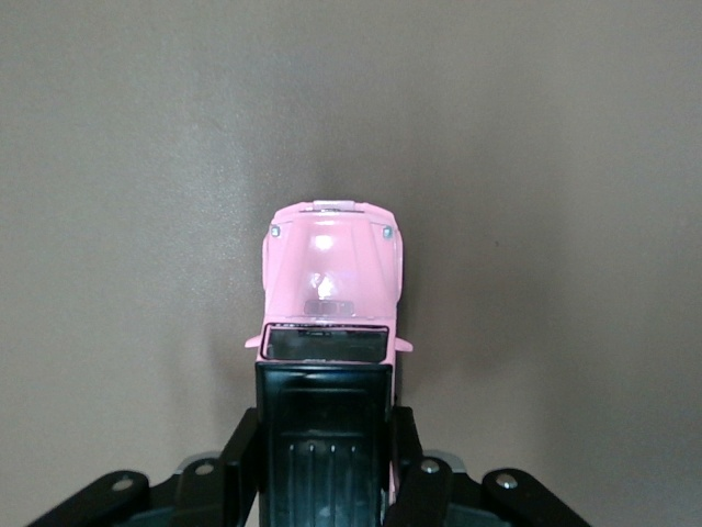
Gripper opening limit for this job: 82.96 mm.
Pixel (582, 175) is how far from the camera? 180 millimeters
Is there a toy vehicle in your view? Yes, there is a toy vehicle between the gripper fingers.
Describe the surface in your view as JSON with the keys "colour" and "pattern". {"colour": "grey", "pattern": "plain"}
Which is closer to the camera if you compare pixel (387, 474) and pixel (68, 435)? pixel (387, 474)
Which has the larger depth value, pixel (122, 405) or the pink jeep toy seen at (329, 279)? pixel (122, 405)
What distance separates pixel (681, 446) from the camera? 196 millimeters
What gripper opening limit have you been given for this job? The gripper opening limit for this job is 82.96 mm.
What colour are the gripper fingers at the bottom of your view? Black
